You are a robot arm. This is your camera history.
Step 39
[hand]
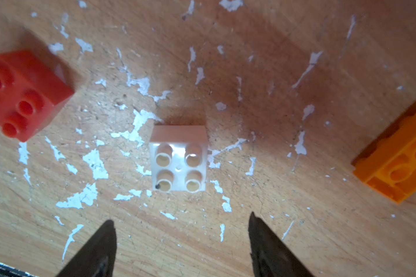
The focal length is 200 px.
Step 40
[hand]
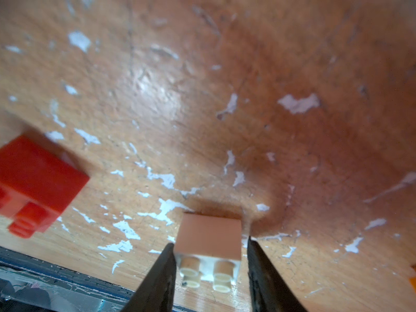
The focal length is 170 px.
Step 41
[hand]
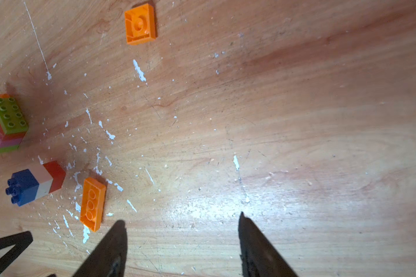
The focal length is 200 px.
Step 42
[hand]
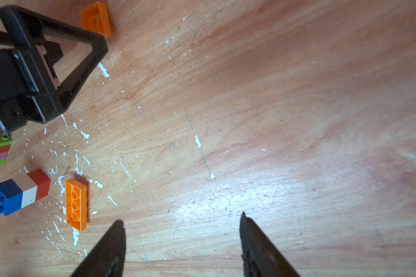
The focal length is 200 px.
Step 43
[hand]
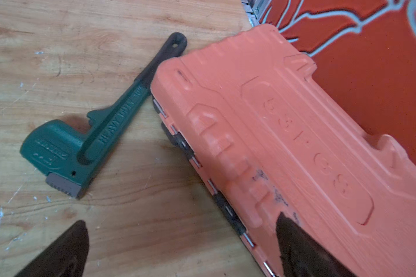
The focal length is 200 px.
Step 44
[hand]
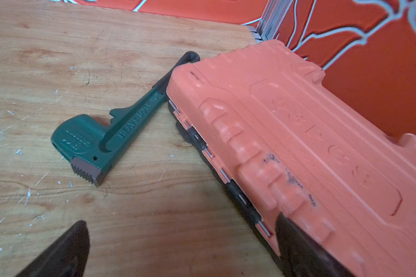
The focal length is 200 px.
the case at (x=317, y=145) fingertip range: 148 mm
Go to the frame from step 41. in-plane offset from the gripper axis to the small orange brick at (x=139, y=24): Left 47 mm / up 78 mm
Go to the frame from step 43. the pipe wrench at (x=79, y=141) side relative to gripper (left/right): Left
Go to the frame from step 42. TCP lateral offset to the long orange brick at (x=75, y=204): Left 151 mm
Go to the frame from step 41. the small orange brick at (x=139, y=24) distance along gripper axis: 161 mm
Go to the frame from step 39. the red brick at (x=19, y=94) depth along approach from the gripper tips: 36 mm
